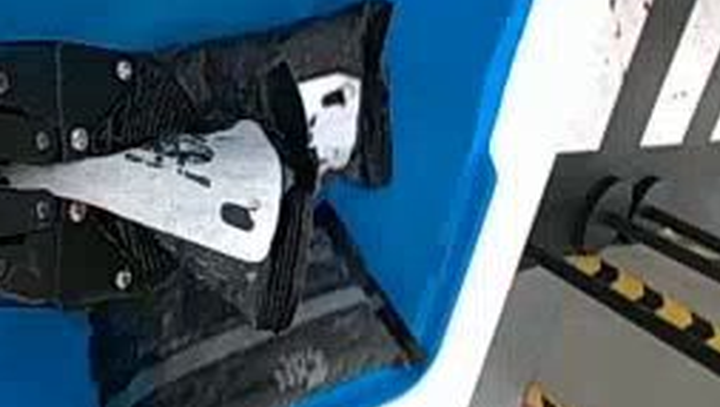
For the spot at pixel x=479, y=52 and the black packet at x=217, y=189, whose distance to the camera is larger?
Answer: The spot at pixel x=479, y=52.
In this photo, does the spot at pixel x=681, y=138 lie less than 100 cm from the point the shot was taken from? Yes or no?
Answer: No.
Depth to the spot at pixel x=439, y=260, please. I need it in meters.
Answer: 0.282 m.
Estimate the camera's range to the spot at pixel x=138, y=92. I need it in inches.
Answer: 6.5 in.
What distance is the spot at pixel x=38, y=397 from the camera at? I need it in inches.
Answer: 9.0 in.
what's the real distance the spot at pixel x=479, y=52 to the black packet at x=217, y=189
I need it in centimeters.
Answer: 13.6 cm.
